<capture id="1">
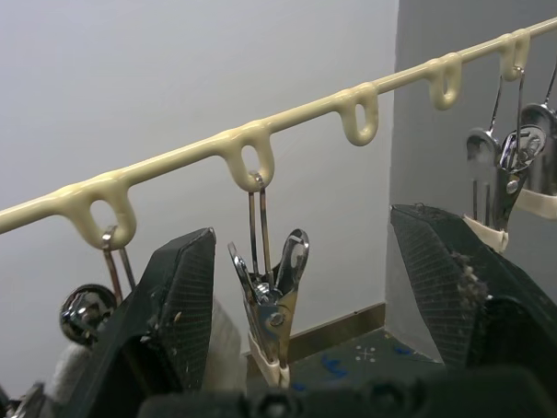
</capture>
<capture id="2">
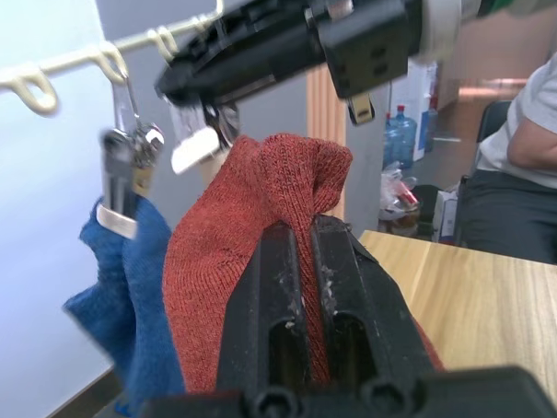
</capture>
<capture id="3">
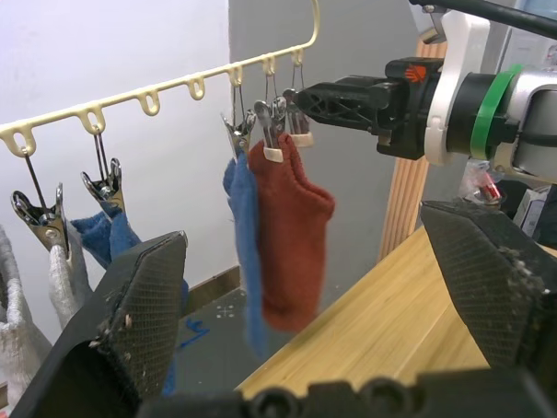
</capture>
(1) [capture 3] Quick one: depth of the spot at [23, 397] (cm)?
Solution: About 5.7 cm
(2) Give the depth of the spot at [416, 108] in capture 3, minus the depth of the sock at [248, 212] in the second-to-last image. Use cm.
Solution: 10.6 cm
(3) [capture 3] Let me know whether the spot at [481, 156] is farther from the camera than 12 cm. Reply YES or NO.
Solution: YES
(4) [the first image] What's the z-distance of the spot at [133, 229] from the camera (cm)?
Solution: About 11.3 cm
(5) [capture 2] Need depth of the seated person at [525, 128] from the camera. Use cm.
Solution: About 86.5 cm
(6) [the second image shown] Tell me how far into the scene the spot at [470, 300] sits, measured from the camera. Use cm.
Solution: About 40.3 cm
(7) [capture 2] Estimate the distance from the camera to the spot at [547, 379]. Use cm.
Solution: About 30.9 cm
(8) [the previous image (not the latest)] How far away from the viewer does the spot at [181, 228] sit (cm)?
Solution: About 11.6 cm
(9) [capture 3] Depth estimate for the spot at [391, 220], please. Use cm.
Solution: About 58.3 cm
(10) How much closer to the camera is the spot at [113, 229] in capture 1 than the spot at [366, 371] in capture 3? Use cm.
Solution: 22.4 cm
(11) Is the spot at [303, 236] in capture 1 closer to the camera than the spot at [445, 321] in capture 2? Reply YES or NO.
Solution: YES
